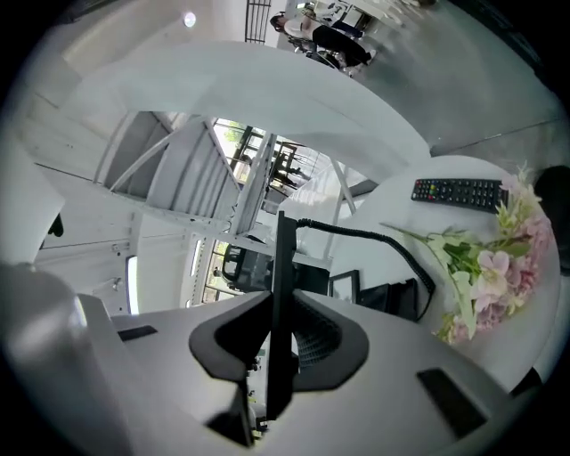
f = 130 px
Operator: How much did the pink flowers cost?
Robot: I can't tell the price of the flowers from a photo.
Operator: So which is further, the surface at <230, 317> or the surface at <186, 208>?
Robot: The surface at <186, 208>
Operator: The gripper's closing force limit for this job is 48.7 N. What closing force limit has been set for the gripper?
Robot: 48.7 N.
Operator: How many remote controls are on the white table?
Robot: One.
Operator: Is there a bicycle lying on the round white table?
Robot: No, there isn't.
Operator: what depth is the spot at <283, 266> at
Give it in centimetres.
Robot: ~10.8cm
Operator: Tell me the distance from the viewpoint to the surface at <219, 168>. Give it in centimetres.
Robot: ~106.1cm
